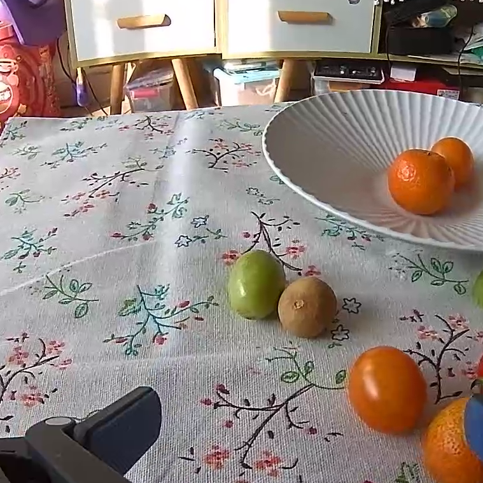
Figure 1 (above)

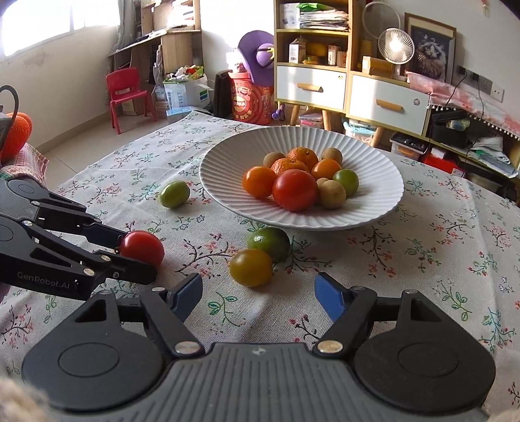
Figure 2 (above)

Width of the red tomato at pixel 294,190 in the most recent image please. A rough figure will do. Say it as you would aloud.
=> Four centimetres
